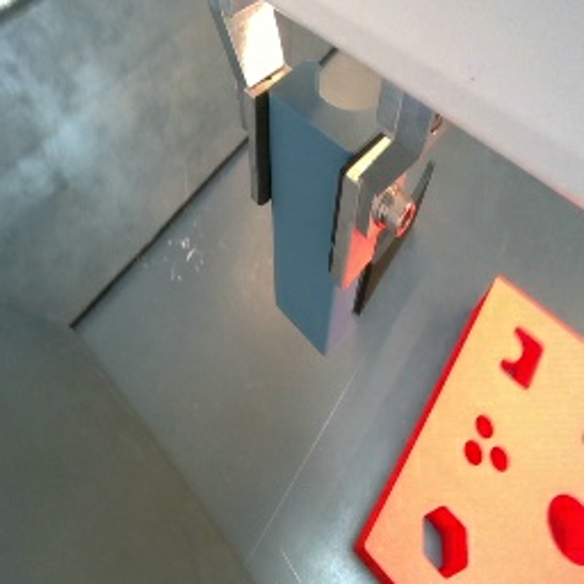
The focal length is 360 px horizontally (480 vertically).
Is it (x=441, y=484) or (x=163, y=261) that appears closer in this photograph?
(x=441, y=484)

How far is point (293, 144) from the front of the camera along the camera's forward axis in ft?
0.424

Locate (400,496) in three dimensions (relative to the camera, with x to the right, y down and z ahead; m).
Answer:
(0.087, 0.114, 0.268)

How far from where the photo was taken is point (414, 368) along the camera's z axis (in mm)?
360

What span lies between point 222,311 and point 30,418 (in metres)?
0.180

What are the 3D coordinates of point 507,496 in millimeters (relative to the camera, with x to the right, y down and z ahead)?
(168, 115, 268)

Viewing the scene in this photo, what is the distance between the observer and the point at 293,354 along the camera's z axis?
1.198ft

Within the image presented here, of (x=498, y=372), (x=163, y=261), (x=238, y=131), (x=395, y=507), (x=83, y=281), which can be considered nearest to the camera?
(x=395, y=507)

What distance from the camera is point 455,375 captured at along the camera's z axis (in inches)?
11.99

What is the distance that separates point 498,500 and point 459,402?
0.059 meters

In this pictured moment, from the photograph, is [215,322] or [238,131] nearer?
[215,322]

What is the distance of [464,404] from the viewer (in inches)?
11.60

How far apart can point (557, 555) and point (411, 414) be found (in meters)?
0.127

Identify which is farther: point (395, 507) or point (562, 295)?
point (562, 295)

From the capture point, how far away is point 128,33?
392 millimetres

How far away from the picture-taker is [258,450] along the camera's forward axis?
12.97 inches

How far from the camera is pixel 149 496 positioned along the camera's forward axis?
0.283 metres

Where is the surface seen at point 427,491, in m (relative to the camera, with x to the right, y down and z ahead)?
(0.108, 0.112, 0.269)

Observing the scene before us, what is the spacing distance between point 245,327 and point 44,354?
0.612 feet

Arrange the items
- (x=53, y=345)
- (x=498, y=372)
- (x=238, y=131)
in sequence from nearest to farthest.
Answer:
(x=498, y=372) → (x=53, y=345) → (x=238, y=131)

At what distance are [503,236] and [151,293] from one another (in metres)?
0.411

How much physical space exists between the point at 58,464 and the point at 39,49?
30.2cm

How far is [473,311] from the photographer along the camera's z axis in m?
0.382
